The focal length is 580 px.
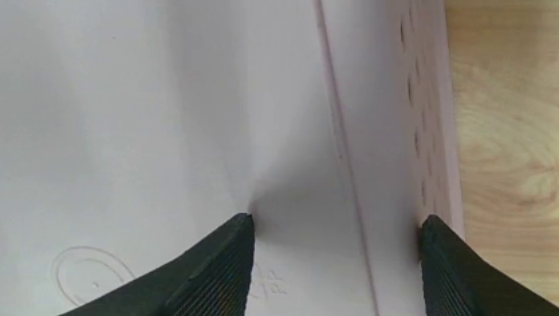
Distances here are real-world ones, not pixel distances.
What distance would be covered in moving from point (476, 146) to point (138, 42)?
128 millimetres

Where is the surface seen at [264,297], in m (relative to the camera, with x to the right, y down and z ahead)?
(-0.004, 0.038, 0.161)

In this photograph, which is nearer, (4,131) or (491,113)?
(4,131)

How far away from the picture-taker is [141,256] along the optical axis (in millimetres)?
169

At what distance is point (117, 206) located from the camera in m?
0.163

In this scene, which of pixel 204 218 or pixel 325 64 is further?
pixel 204 218

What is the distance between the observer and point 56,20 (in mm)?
144

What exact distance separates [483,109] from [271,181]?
97mm

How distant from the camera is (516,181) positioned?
210mm

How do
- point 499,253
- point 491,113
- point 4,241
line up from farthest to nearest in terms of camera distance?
point 499,253, point 491,113, point 4,241

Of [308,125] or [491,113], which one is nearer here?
[308,125]

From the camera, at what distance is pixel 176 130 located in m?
0.147

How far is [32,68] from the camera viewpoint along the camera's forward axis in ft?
0.496

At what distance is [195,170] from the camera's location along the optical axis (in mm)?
150

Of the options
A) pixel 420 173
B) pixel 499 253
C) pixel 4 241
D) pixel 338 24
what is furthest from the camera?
pixel 499 253

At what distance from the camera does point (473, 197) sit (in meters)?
0.219

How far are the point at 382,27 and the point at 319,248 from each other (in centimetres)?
5.9

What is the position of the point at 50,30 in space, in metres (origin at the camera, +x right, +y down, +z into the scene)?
(-0.054, -0.031, 0.145)

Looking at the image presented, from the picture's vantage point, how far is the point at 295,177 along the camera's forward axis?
0.463 feet

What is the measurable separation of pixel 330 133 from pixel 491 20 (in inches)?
3.51

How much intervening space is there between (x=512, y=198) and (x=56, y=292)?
6.37 inches

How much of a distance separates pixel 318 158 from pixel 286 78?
21mm

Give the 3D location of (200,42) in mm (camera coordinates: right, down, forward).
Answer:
(-17, -26, 134)
